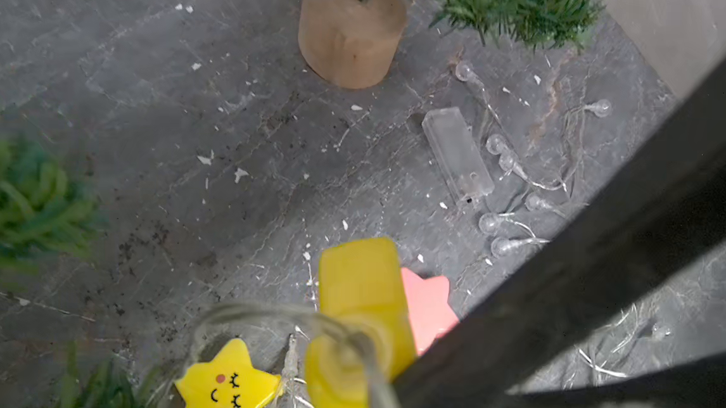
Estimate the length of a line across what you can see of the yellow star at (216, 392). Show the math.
True size ≈ 5.3 cm
Opposite edges: (178, 390), (274, 397)
Size in pixels = √((274 - 178)² + (397 - 390)²) = 96 px
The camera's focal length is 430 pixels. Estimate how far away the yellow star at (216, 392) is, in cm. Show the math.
Distance from the camera = focal length · true size / size in pixels = 430 · 5.3 / 96 = 23.7 cm
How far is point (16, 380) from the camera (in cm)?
22.2
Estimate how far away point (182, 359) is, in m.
0.25
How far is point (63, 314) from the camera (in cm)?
23.9
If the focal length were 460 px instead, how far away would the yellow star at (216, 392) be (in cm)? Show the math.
Distance from the camera = focal length · true size / size in pixels = 460 · 5.3 / 96 = 25.4 cm
